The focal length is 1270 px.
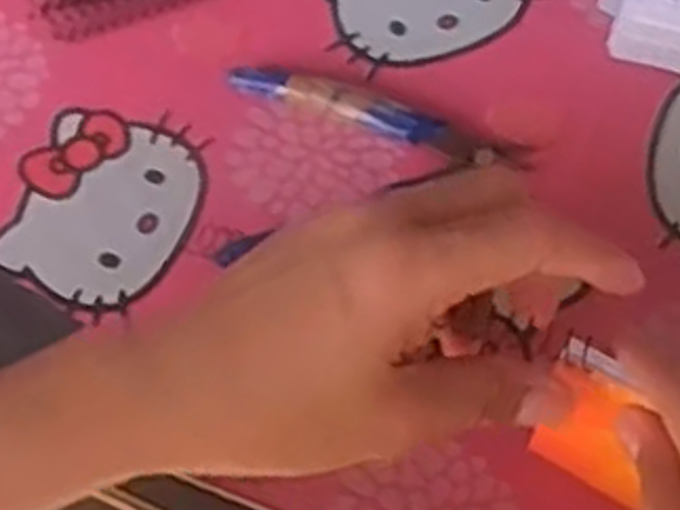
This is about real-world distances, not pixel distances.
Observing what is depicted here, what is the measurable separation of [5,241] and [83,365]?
15.7 centimetres

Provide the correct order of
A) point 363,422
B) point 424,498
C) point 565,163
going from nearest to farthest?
1. point 363,422
2. point 424,498
3. point 565,163

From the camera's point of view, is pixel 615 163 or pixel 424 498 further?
pixel 615 163

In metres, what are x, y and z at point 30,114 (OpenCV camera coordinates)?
(-0.125, -0.057, 0.528)

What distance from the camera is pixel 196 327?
13.88 inches

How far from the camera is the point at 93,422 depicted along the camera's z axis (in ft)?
1.156

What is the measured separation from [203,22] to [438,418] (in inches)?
9.50

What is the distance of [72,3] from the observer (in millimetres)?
546

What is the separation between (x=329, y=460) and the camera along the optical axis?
1.178ft

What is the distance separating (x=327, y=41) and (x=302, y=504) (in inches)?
7.65

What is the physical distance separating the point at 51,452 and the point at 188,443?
37 millimetres

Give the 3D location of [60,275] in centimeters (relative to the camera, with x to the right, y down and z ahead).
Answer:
(-10.5, 0.7, 49.4)

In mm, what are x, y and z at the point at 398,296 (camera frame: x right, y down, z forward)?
(16, 11, 345)

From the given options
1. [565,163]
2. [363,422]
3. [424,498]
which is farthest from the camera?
[565,163]

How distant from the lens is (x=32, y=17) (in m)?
0.545

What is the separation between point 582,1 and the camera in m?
0.532

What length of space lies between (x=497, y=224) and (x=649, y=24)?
157mm

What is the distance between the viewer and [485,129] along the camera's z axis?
1.677 ft

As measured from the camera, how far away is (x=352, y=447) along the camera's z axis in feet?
1.174

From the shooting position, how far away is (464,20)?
21.02 inches

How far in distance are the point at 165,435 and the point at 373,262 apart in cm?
7.4

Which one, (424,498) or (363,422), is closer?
(363,422)
